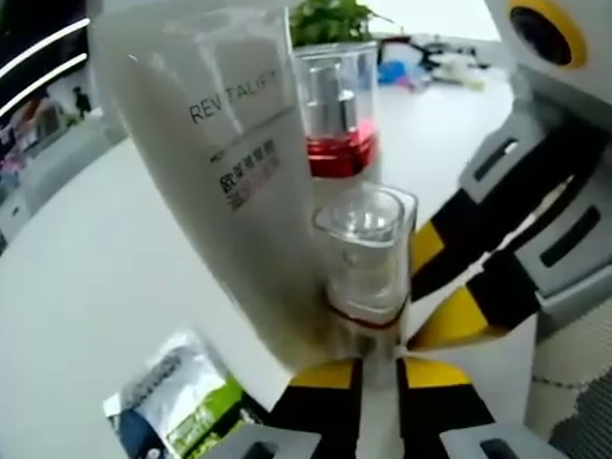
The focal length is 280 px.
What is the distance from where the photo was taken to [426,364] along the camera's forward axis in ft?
0.29

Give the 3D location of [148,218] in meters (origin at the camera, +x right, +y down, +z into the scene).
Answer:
(-0.223, -0.016, 0.355)

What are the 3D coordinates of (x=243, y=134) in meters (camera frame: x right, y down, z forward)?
(-0.016, -0.023, 0.065)

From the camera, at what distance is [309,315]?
103 millimetres

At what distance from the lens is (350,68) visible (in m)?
0.09

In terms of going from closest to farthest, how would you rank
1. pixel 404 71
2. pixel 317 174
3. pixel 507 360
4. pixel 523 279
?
pixel 523 279 < pixel 317 174 < pixel 507 360 < pixel 404 71

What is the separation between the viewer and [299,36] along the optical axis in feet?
2.40

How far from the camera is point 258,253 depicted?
0.255 feet

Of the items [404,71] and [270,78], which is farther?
[404,71]

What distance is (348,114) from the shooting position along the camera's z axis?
0.10 m

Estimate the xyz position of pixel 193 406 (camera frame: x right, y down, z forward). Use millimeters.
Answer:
(-82, 113, 153)

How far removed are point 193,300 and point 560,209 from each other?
0.832 feet

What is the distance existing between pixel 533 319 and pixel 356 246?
0.569 ft

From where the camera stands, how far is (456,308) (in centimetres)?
9.4

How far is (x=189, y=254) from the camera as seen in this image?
10.90 inches

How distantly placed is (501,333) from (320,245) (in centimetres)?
7.3

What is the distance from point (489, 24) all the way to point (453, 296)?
2.14 m

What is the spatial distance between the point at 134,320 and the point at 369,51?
27.1 cm

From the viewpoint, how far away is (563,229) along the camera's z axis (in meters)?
0.06

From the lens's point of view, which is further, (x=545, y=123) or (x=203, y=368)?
(x=203, y=368)

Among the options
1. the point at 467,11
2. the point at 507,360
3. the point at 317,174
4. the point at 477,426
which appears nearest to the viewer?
the point at 477,426

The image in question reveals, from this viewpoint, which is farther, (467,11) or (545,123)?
(467,11)

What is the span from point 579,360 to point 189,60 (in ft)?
1.55
